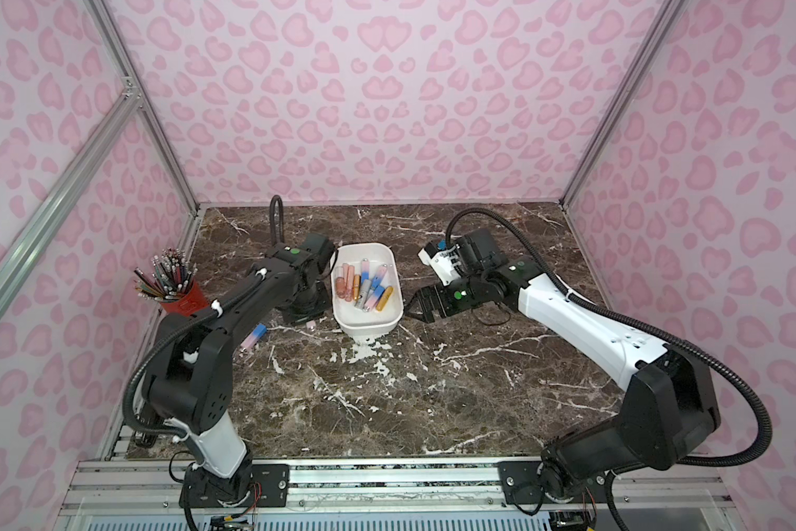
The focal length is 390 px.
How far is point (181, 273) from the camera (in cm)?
89.3
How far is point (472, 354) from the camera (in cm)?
92.6
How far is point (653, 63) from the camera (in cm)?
90.0
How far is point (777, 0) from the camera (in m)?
0.650
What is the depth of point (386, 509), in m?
0.728
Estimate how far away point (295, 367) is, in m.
0.908
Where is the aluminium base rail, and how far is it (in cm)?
(101, 494), 74.8 cm
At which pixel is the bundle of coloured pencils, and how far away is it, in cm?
(172, 275), 88.6 cm
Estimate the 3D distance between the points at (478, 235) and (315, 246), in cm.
29.4
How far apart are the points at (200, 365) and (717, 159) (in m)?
0.982
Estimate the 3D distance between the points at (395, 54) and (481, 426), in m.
0.856
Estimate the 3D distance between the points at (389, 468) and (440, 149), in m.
0.815
